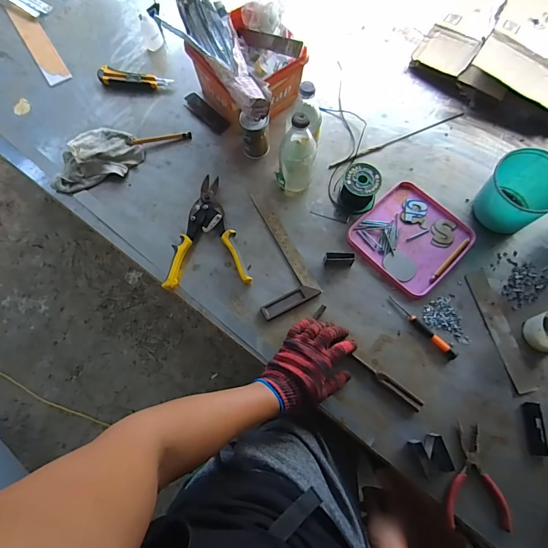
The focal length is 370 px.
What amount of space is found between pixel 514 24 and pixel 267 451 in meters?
1.006

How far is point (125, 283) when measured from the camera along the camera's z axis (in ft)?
4.802

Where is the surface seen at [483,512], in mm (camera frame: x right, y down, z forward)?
(315, 358, 550)

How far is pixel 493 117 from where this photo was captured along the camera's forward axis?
789mm

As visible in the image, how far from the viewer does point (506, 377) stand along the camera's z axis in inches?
24.49

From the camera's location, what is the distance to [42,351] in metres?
1.382

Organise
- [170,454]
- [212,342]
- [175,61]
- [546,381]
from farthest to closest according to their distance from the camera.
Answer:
[212,342]
[175,61]
[546,381]
[170,454]

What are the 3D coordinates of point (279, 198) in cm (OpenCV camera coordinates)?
(1.2, -15.3, 73.8)

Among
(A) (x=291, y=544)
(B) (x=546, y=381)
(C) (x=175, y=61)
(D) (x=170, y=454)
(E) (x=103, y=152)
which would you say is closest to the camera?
(D) (x=170, y=454)

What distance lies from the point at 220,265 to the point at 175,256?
84 mm

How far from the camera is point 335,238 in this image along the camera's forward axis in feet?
2.324

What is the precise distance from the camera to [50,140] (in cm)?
79.0

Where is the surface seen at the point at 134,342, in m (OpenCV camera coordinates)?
(-0.534, 0.260, 1.396)

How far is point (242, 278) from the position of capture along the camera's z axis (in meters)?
0.659

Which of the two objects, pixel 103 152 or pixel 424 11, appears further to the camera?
pixel 424 11

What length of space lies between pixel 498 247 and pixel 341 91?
1.546ft

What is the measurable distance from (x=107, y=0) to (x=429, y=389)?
3.837ft

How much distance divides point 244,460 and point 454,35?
0.989m

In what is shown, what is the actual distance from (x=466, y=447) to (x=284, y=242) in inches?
17.95

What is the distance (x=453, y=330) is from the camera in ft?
2.119

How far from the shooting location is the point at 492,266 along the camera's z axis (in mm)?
683

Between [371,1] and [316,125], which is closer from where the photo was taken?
[316,125]

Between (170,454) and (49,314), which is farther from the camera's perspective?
(49,314)
